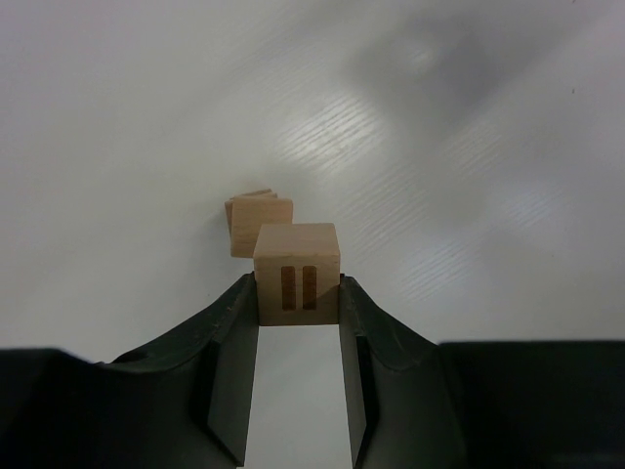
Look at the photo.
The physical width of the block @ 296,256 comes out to 1in.
